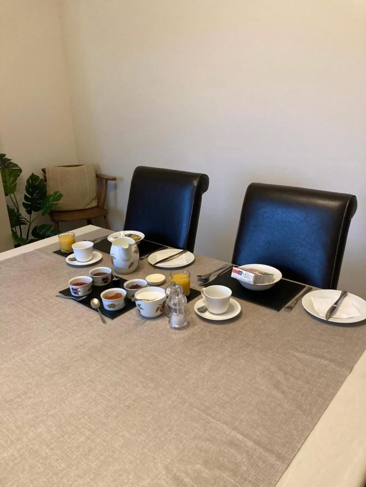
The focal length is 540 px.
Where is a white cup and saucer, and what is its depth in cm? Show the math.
Position in the image: (217, 303)
Edge pixels: (198, 300), (240, 308)
Apparent size = √((240 - 198)² + (308 - 300)²) = 43 px
True size ≈ 13.9 cm
Distance from the camera = focal length × true size / apparent size = 540 × 13.9 / 43 = 174.6 cm
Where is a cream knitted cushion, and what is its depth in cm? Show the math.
Position in the image: (73, 186)
Edge pixels: (46, 173), (96, 197)
Apparent size = √((96 - 46)² + (197 - 173)²) = 55 px
True size ≈ 41.6 cm
Distance from the camera = focal length × true size / apparent size = 540 × 41.6 / 55 = 408.4 cm
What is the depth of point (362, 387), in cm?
144.1
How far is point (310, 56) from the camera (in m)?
2.757
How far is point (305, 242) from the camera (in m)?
2.040
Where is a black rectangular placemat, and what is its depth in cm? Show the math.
Position in the image: (114, 284)
Edge pixels: (61, 293), (199, 294)
Apparent size = √((199 - 61)² + (294 - 293)²) = 138 px
True size ≈ 47.8 cm
Distance from the camera = focal length × true size / apparent size = 540 × 47.8 / 138 = 187.0 cm
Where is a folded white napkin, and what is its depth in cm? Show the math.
Position in the image: (340, 310)
Edge pixels: (313, 303), (360, 313)
Apparent size = √((360 - 313)² + (313 - 303)²) = 48 px
True size ≈ 15.8 cm
Distance from the camera = focal length × true size / apparent size = 540 × 15.8 / 48 = 177.8 cm
